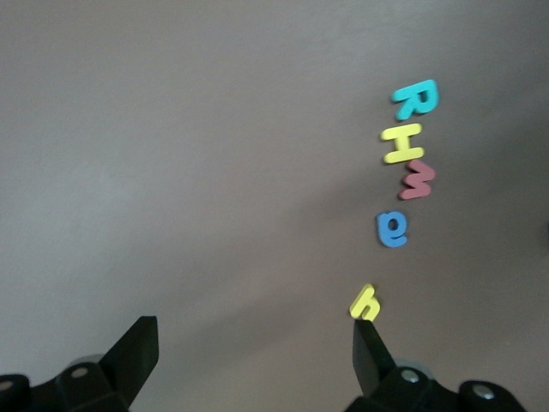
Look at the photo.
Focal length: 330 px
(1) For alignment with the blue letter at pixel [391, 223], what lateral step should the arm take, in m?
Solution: 0.115 m to the right or so.
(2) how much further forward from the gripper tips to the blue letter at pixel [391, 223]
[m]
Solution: It's 0.143 m.
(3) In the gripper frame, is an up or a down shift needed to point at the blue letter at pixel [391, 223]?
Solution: It's up in the gripper's frame.
